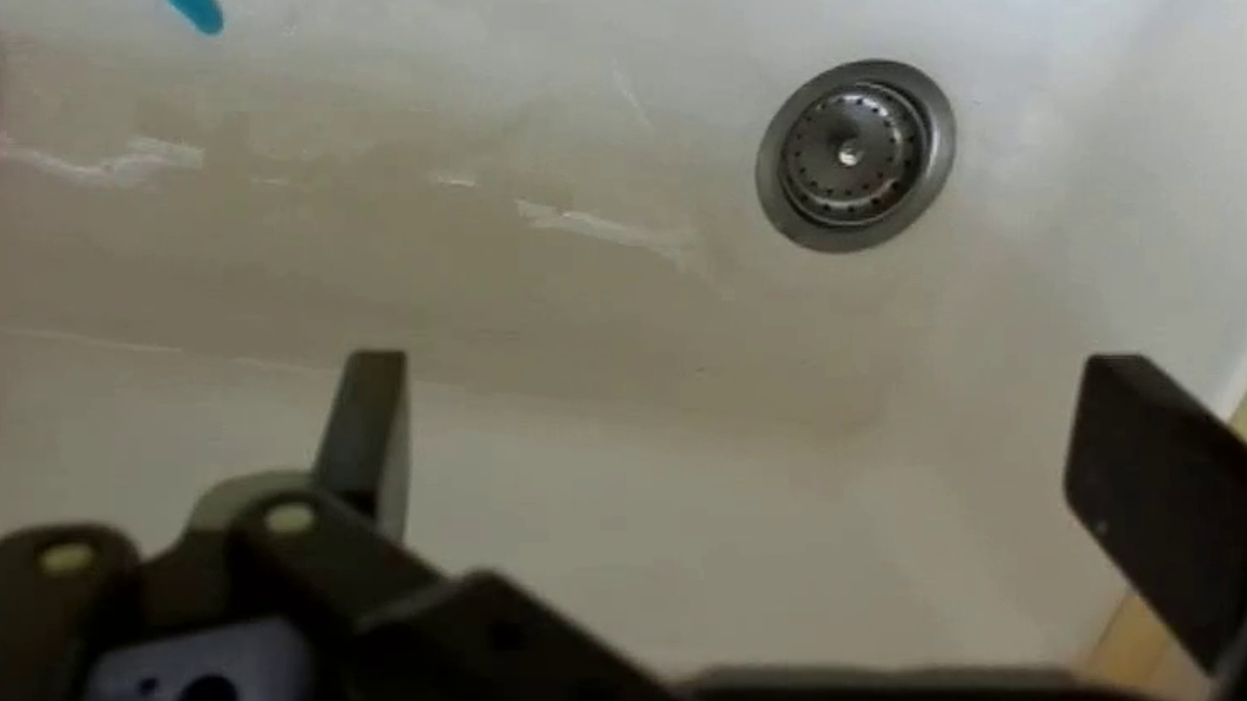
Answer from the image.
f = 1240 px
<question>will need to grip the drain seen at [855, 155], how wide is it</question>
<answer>11.2 cm</answer>
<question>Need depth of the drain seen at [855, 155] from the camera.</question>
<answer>67.3 cm</answer>
